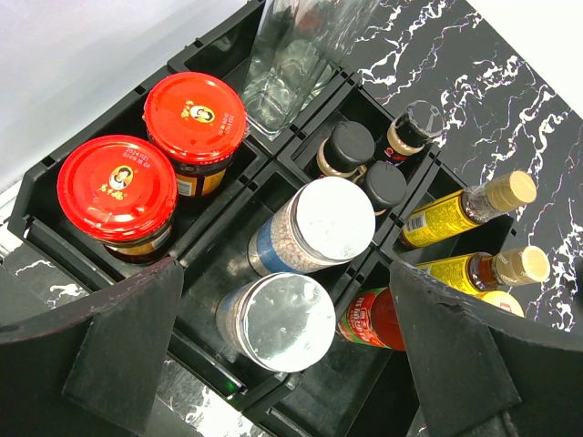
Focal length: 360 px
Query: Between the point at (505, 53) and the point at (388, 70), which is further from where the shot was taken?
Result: I'd go with the point at (505, 53).
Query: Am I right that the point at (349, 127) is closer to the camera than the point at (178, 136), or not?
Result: nope
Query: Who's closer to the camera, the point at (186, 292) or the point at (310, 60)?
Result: The point at (310, 60), I think.
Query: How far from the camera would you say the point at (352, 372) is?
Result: The camera is 0.364 m from the point at (352, 372).
